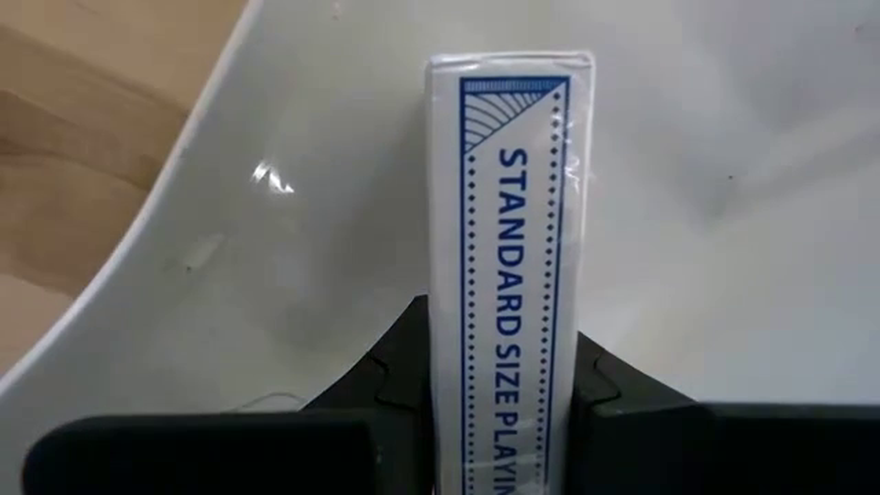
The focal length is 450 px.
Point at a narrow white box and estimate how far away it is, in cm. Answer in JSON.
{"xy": [512, 98], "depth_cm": 5.3}
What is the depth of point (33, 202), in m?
0.106
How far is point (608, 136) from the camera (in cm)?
12.4
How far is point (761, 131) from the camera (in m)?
0.129
